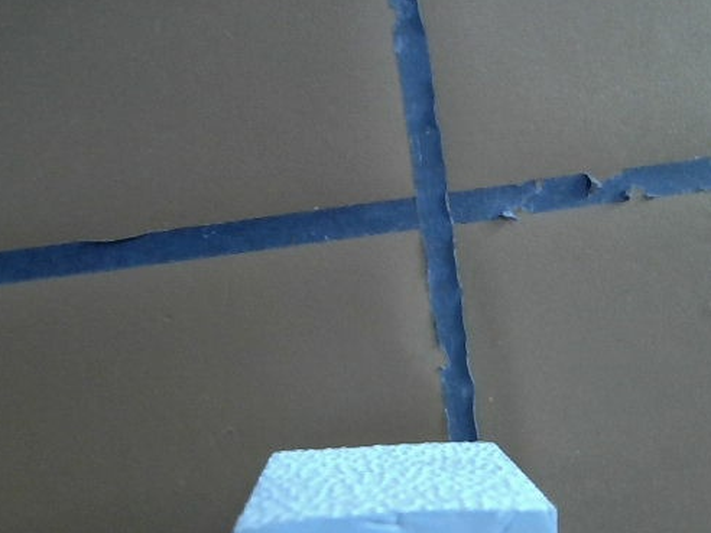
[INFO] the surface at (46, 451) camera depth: 0.198 meters
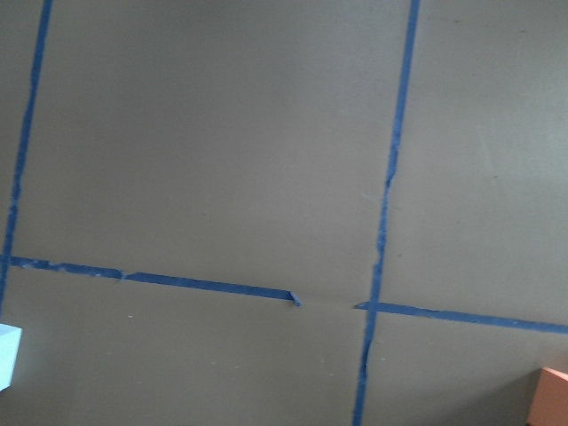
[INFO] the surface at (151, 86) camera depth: 0.443 meters
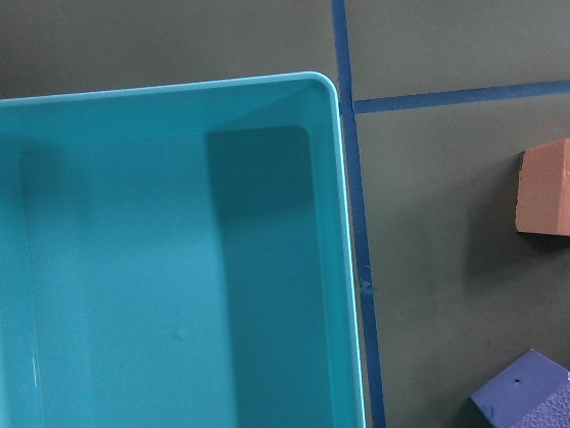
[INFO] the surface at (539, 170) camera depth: 0.330 meters
